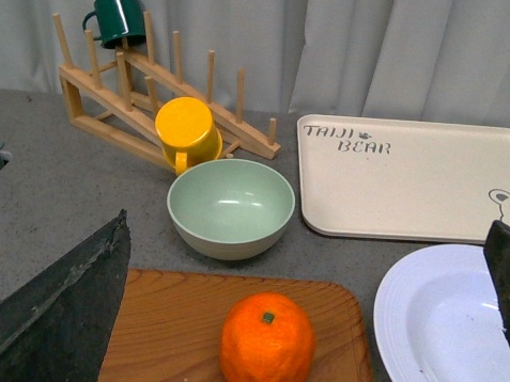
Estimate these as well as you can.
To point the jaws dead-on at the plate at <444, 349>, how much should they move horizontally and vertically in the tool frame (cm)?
The alignment correction needed for the plate at <444, 349> in the end effector's frame is 15.1 cm to the right and 27.5 cm down.
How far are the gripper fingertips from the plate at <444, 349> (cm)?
That's about 35.4 cm.
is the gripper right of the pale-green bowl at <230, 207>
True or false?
true
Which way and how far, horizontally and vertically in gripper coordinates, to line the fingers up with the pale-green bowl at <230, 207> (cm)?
To line the gripper up with the pale-green bowl at <230, 207> in its own frame, it should move 5.1 cm to the left and 24.5 cm down.
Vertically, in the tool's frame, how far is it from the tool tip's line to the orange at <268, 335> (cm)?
Moving 19.6 cm down aligns it.
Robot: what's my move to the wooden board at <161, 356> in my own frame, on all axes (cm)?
9.6 cm to the left, 25.6 cm down and 14.4 cm forward to reach the wooden board at <161, 356>.
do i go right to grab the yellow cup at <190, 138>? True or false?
false
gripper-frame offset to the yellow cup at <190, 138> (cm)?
The hand-frame displacement from the fingertips to the yellow cup at <190, 138> is 9.4 cm to the left, 16.0 cm down and 35.5 cm forward.
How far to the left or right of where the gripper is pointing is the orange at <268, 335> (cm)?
Something like 0.7 cm to the left.
